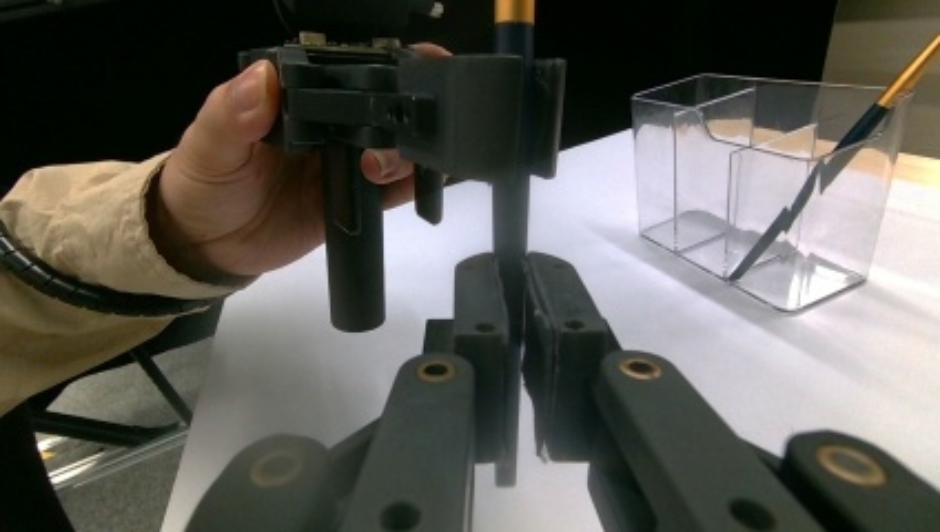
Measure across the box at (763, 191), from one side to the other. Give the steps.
True size ≈ 12.4 cm
Opposite edges: (755, 296), (772, 81)
Apparent size = √((772 - 755)² + (296 - 81)²) = 216 px
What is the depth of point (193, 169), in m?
0.171
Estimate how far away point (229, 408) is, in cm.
27.9
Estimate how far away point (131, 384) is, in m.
1.634
